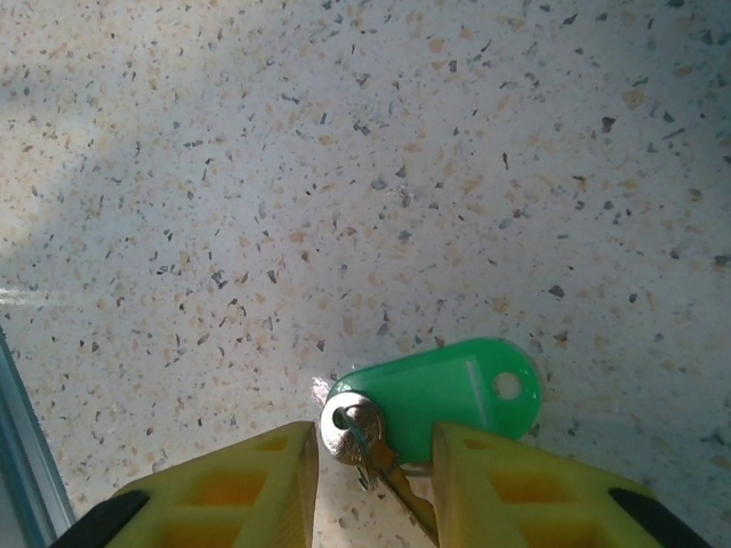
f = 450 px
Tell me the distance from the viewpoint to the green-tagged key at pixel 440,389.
approx. 9.7cm
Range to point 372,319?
approx. 10.6cm
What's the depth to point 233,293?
approx. 12.2cm
